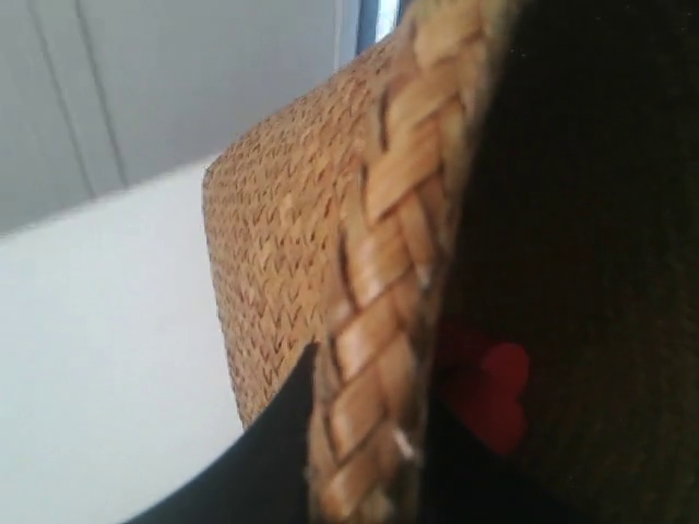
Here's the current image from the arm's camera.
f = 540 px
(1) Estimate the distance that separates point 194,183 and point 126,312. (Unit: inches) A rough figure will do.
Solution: 9 in.
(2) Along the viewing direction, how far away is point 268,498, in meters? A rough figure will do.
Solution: 0.06 m.
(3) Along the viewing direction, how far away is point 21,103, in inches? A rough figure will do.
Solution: 25 in.
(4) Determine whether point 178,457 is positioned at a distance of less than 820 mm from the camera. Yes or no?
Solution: Yes.
